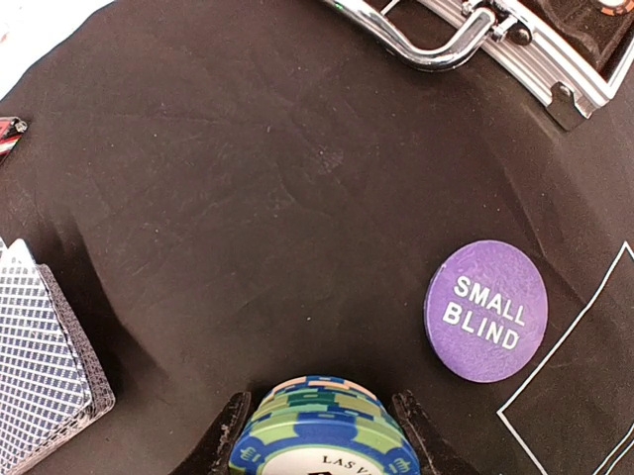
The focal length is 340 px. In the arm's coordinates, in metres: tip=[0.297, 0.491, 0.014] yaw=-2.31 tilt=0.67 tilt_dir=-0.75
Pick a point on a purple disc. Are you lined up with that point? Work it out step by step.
Purple disc: pixel (487, 301)
Spot straight below the gripper: (323, 406)
Gap right in the picture ≈ 0.054 m
Gap up in the picture ≈ 0.030 m
Picture right, in the arm's axes = (cos(yaw), sin(yaw)) = (cos(-2.31), sin(-2.31)) = (-0.674, -0.739)
Picture up, in the arm's axes = (-sin(yaw), cos(yaw)) = (0.739, -0.674)
Move = gap right · picture right + gap up · picture up = 0.054 · (-0.674, -0.739) + 0.030 · (0.739, -0.674) = (-0.014, -0.060) m
Target = tip + move = (0.297, 0.491) + (-0.014, -0.060) = (0.283, 0.431) m
Distance to move = √((-0.014)² + (-0.060)²) = 0.062 m
Lined up (within 0.02 m)? 0.062 ≥ 0.02, so no
